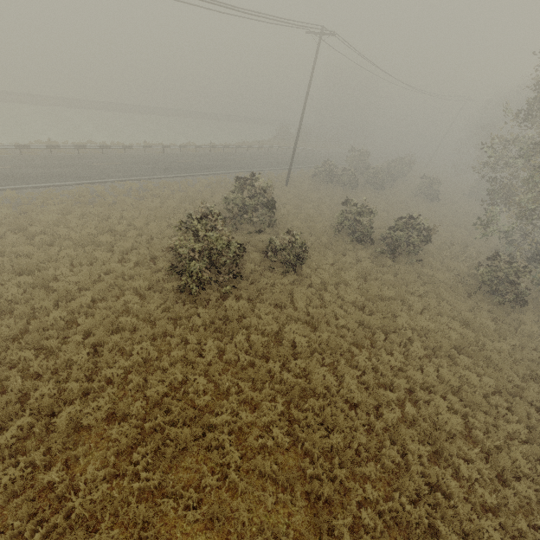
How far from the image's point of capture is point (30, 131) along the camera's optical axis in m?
30.8

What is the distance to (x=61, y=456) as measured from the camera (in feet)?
21.3

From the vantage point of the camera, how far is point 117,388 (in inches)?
321

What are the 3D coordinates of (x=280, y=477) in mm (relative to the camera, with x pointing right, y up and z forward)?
(251, -4817, 6455)

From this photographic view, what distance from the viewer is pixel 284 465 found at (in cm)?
724

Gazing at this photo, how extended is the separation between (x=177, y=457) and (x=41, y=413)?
3.72 metres

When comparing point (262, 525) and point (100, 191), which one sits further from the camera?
point (100, 191)

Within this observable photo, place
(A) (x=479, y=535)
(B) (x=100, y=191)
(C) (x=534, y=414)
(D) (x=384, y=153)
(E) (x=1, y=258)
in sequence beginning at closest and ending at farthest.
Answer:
(A) (x=479, y=535) < (C) (x=534, y=414) < (E) (x=1, y=258) < (B) (x=100, y=191) < (D) (x=384, y=153)

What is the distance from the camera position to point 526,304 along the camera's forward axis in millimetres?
14772

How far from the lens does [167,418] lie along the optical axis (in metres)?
7.41

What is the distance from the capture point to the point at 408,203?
29446mm

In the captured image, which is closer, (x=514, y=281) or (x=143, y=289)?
(x=143, y=289)

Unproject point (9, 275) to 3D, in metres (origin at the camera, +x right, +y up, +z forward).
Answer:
(-9.98, -0.21, 10.53)

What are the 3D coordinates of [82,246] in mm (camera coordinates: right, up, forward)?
(-9198, 1170, 13532)

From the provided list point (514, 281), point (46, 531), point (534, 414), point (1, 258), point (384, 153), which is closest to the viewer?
point (46, 531)

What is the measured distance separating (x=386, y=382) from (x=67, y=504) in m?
9.30

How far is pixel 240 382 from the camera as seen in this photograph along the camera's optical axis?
849 centimetres

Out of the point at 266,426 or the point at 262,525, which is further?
the point at 266,426

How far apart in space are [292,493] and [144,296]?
860 centimetres

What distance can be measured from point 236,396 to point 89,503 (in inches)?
153

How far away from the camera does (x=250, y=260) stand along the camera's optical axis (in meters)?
14.7

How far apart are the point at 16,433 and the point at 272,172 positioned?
27.3 m
